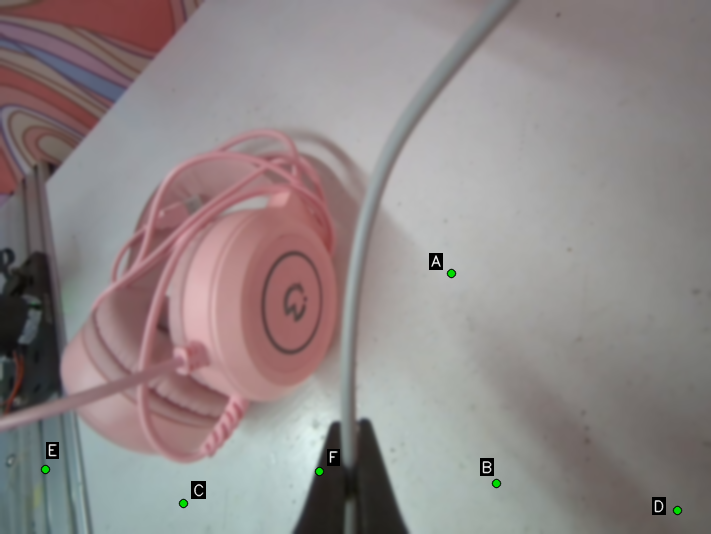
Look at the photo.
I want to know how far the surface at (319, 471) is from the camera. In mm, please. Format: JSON {"estimate_mm": 72}
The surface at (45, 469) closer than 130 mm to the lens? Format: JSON {"estimate": false}
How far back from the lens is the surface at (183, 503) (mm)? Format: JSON {"estimate_mm": 212}
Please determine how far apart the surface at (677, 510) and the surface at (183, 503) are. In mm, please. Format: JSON {"estimate_mm": 278}
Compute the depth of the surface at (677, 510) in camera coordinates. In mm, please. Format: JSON {"estimate_mm": 128}
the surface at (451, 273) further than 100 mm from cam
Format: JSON {"estimate": true}
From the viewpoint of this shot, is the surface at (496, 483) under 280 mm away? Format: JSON {"estimate": true}
